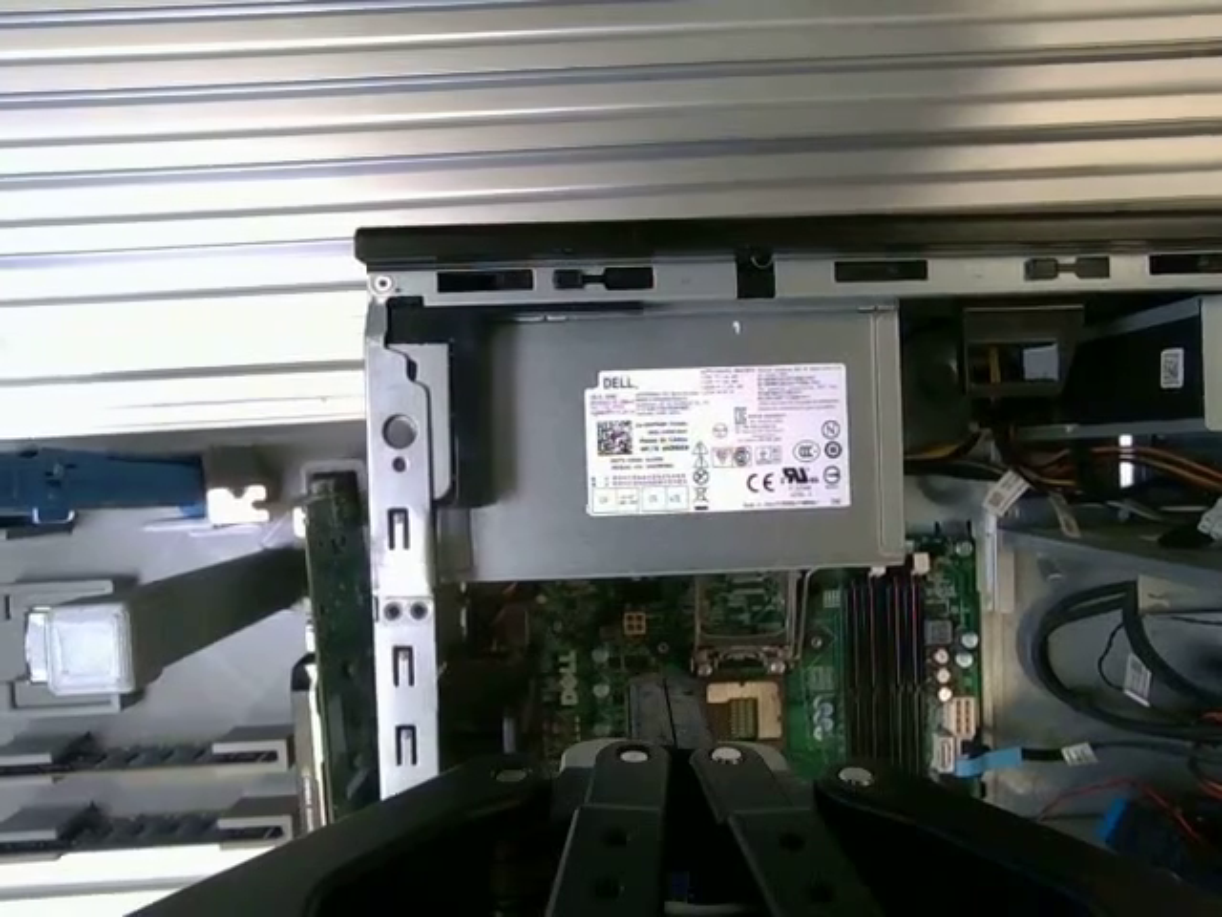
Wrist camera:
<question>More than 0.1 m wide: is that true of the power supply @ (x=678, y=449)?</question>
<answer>No</answer>
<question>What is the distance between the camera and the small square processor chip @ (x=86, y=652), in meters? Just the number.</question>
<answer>0.233</answer>
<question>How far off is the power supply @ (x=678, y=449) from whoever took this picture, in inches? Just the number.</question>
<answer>8.8</answer>
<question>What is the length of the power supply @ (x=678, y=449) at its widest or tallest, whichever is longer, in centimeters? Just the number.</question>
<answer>12.2</answer>
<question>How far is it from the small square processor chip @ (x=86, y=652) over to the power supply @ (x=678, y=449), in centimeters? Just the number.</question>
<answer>19.5</answer>
